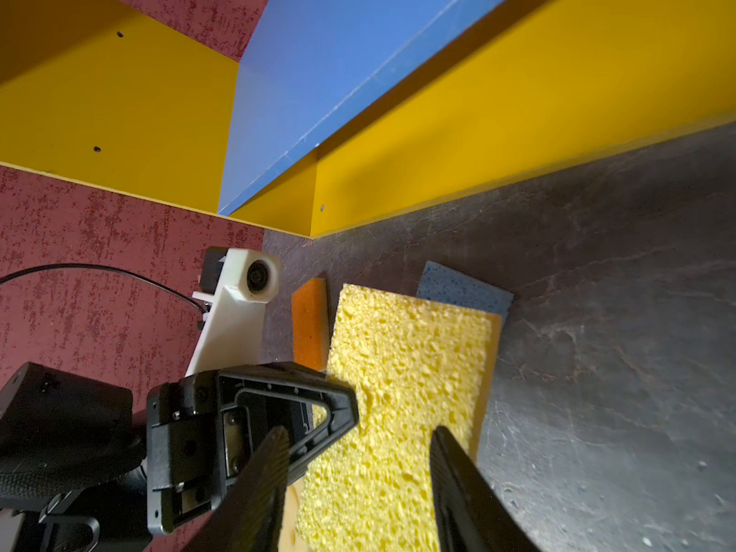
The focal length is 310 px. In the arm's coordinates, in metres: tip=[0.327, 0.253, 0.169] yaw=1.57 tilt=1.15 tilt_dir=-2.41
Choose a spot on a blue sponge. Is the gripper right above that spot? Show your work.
Blue sponge: pixel (444, 286)
Spot straight below the gripper: (579, 412)
Error right in the image ≈ -0.076 m
Error up in the image ≈ 0.082 m
Image right, in the arm's axes = (cos(yaw), sin(yaw)) = (cos(1.57), sin(1.57)) = (0.001, 1.000)
Image up, in the arm's axes = (-sin(yaw), cos(yaw)) = (-1.000, 0.001)
Move = error right * image right + error up * image up = -0.076 * (0.001, 1.000) + 0.082 * (-1.000, 0.001) = (-0.082, -0.076) m
Goal = tip + move = (0.327, 0.253) + (-0.082, -0.076) = (0.245, 0.177) m
Length of the move = sqrt((-0.082)^2 + (-0.076)^2) = 0.112 m
Lined up (within 0.02 m)? 0.112 >= 0.02, so no
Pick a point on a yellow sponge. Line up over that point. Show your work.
Yellow sponge: pixel (413, 351)
Spot straight below the gripper: (579, 412)
Error right in the image ≈ -0.012 m
Error up in the image ≈ 0.029 m
Image right, in the arm's axes = (cos(yaw), sin(yaw)) = (cos(1.57), sin(1.57)) = (0.001, 1.000)
Image up, in the arm's axes = (-sin(yaw), cos(yaw)) = (-1.000, 0.001)
Move = error right * image right + error up * image up = -0.012 * (0.001, 1.000) + 0.029 * (-1.000, 0.001) = (-0.029, -0.012) m
Goal = tip + move = (0.327, 0.253) + (-0.029, -0.012) = (0.298, 0.241) m
Length of the move = sqrt((-0.029)^2 + (-0.012)^2) = 0.031 m
Lined up before the move (within 0.02 m)? 0.031 >= 0.02, so no
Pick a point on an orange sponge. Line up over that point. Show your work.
Orange sponge: pixel (309, 300)
Spot straight below the gripper: (579, 412)
Error right in the image ≈ -0.294 m
Error up in the image ≈ 0.104 m
Image right, in the arm's axes = (cos(yaw), sin(yaw)) = (cos(1.57), sin(1.57)) = (0.001, 1.000)
Image up, in the arm's axes = (-sin(yaw), cos(yaw)) = (-1.000, 0.001)
Move = error right * image right + error up * image up = -0.294 * (0.001, 1.000) + 0.104 * (-1.000, 0.001) = (-0.104, -0.294) m
Goal = tip + move = (0.327, 0.253) + (-0.104, -0.294) = (0.223, -0.041) m
Length of the move = sqrt((-0.104)^2 + (-0.294)^2) = 0.312 m
Lined up before the move (within 0.02 m)? 0.312 >= 0.02, so no
